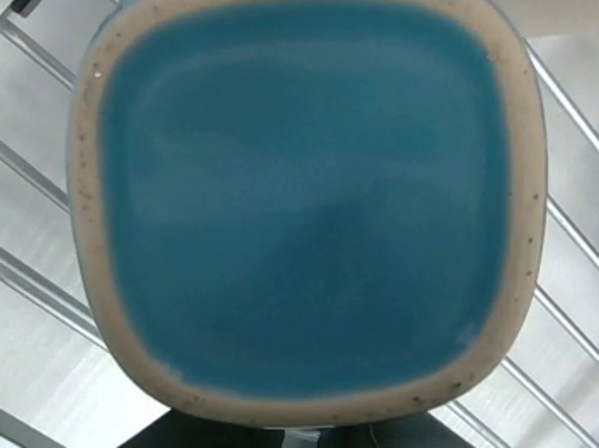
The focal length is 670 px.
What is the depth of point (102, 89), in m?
0.075
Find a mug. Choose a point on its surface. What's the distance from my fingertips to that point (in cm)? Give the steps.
Where the fingertips would meet: pixel (301, 351), depth ≈ 14.9 cm
Mug: pixel (309, 128), depth ≈ 7.7 cm
Forward = object depth - fingertip depth = 7.7 - 14.9 = -7.2 cm
Right of the fingertips ≈ 0.1 cm
Down from the fingertips ≈ -3.5 cm
Total distance = sqrt(forward^2 + right^2 + down^2) = sqrt((-7.2)^2 + 0.1^2 + (-3.5)^2) = 8.0 cm
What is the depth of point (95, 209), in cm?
7.8
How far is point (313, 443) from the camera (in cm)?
10.3
